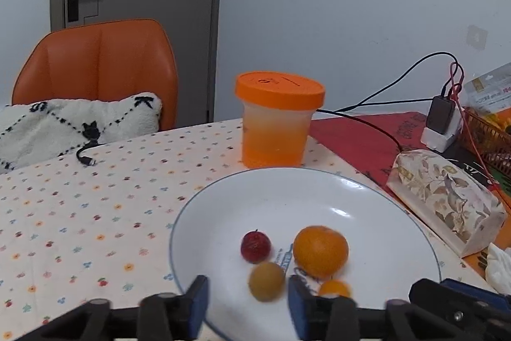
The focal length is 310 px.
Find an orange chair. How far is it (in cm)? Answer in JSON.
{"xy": [99, 68], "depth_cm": 69.3}
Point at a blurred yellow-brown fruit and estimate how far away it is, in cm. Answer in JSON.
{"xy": [266, 282], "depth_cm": 20.3}
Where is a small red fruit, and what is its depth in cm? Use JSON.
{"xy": [255, 246], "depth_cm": 23.1}
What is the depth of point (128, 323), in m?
0.09
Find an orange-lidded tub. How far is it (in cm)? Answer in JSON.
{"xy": [278, 122], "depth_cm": 31.7}
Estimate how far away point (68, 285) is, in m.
0.21
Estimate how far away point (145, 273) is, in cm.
22.8
